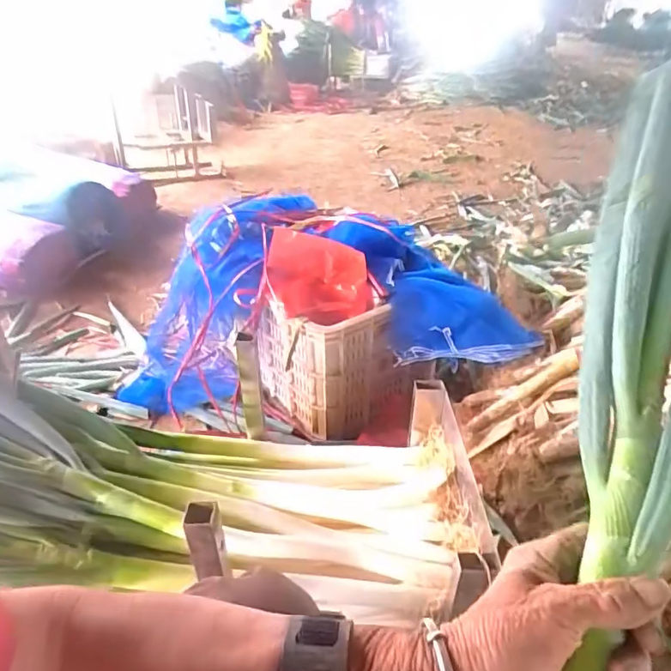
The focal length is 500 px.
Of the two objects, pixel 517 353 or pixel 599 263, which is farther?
pixel 517 353

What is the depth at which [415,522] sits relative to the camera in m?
0.605

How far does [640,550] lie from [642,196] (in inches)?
9.24

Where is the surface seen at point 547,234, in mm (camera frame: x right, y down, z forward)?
(910, -432, 2152)

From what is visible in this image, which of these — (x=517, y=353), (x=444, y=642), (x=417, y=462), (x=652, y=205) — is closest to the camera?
(x=444, y=642)

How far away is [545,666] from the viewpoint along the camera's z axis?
0.815ft

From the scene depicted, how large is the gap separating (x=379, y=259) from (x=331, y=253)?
0.393ft

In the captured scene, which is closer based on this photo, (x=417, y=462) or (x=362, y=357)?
(x=417, y=462)

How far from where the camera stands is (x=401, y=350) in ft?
3.259

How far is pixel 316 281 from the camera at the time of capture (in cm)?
105.1

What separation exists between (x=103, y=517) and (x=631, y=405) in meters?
0.514

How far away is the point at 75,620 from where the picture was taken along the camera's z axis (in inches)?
11.13

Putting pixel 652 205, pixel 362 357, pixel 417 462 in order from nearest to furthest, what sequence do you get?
pixel 652 205, pixel 417 462, pixel 362 357

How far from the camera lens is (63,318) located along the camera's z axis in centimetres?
160.3

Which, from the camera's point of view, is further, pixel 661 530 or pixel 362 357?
pixel 362 357

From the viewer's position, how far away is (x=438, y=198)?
2.523m

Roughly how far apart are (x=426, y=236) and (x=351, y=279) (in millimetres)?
1134

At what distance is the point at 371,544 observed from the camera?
58.4 cm

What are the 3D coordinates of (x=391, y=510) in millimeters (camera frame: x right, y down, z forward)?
(70, 217, 623)

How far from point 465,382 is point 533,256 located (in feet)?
2.739

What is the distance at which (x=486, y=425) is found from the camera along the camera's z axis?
0.921 meters

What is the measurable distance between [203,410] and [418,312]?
568 mm

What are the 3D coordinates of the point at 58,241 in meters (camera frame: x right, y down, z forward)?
(-0.970, -0.329, 1.759)
